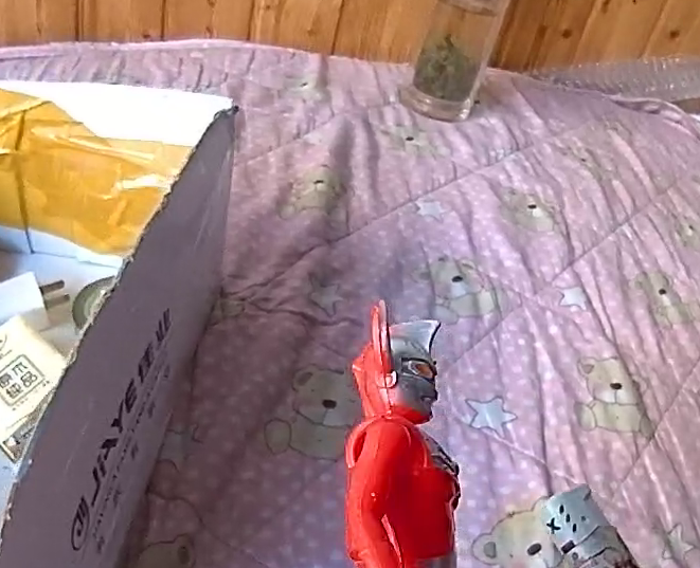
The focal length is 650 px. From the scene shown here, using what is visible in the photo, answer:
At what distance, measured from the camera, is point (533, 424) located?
1.115ft

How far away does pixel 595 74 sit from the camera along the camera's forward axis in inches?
29.05

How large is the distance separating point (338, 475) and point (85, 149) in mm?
215

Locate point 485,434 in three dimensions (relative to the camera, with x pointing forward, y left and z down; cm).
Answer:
(33.3, -7.1, 7.8)

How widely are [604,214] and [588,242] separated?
55mm

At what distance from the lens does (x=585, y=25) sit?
69.8 centimetres

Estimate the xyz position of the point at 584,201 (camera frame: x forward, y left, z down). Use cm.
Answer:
(53.7, -19.7, -7.7)

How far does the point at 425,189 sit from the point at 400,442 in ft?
1.331

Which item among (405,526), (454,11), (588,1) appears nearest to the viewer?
(405,526)

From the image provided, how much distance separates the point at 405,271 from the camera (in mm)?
418

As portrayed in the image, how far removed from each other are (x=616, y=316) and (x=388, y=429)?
36.0 cm

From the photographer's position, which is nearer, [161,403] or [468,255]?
[161,403]

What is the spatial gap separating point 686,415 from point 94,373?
347mm

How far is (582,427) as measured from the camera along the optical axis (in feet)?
1.139

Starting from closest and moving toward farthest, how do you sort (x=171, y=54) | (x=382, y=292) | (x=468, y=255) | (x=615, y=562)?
1. (x=615, y=562)
2. (x=382, y=292)
3. (x=468, y=255)
4. (x=171, y=54)

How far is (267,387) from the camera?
0.321 metres

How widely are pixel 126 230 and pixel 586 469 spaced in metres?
0.288

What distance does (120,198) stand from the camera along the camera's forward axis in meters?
0.345

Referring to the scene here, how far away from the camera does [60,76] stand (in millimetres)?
561

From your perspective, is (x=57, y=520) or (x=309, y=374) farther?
(x=309, y=374)

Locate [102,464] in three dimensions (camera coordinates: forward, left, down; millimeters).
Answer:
(202, 84, 57)

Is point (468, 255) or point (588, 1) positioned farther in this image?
point (588, 1)

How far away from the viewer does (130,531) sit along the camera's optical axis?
0.242 m
